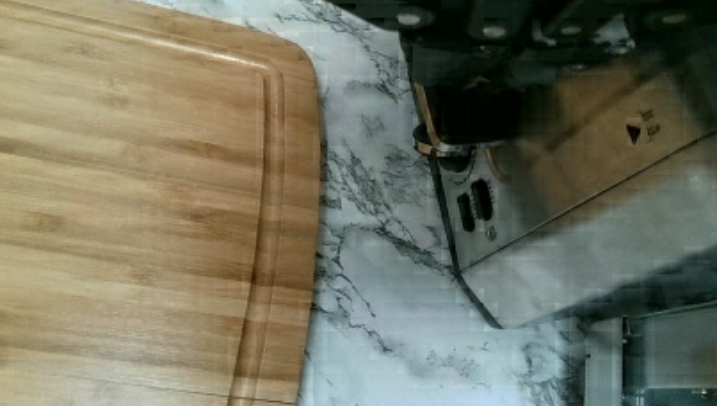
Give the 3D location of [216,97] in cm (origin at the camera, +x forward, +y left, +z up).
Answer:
(25.3, 6.5, 4.9)

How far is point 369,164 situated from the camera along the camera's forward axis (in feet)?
0.917

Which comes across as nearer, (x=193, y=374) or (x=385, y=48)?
(x=193, y=374)

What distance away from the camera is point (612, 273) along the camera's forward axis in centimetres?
16.5

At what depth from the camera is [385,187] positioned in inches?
10.91

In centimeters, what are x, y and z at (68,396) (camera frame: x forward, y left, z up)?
(20.2, 10.5, -7.0)

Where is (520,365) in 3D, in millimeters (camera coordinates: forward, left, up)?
(261, -77, -78)

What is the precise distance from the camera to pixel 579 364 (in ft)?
0.879

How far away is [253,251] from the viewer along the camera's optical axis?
9.21 inches

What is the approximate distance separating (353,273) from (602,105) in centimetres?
14.3

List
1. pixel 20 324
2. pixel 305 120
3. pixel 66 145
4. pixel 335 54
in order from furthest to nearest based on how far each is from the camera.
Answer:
1. pixel 335 54
2. pixel 305 120
3. pixel 66 145
4. pixel 20 324

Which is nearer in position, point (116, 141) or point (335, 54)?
point (116, 141)

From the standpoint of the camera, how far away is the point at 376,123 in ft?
0.947

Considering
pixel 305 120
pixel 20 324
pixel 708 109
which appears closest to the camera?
pixel 708 109

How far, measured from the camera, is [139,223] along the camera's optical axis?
227 mm

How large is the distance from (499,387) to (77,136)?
21.7cm

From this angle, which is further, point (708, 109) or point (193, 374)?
point (193, 374)

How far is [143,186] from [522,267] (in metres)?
0.157

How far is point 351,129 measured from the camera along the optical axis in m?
0.284

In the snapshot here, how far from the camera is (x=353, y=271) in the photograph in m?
0.259

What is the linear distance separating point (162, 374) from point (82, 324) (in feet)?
0.116

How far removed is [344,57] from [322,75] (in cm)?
1.7

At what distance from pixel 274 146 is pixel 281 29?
3.14 inches
